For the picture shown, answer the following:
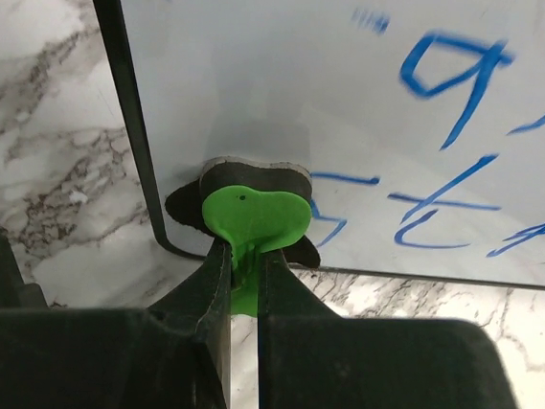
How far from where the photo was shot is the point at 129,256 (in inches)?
7.65

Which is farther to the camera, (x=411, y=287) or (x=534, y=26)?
(x=411, y=287)

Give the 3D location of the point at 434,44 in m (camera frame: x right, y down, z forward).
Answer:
(0.038, -0.038, 0.088)

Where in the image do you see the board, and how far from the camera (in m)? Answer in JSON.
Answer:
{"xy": [341, 90], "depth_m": 0.100}

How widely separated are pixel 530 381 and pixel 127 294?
29.1cm

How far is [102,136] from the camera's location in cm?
19.2

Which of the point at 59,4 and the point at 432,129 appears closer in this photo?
the point at 432,129

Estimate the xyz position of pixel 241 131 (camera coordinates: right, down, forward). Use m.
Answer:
(-0.009, -0.022, 0.112)

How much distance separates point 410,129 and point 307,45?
44mm

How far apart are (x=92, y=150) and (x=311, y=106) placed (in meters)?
0.135

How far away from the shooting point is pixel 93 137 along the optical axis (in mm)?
191

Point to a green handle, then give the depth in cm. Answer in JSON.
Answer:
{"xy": [253, 216], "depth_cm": 12.1}

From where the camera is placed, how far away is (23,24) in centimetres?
18.2

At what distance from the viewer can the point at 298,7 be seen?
80mm

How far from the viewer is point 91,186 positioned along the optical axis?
0.190m

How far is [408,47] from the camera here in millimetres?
89

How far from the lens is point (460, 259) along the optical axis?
19.1 centimetres

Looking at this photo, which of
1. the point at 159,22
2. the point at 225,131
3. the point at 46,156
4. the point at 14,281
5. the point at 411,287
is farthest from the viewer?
the point at 411,287
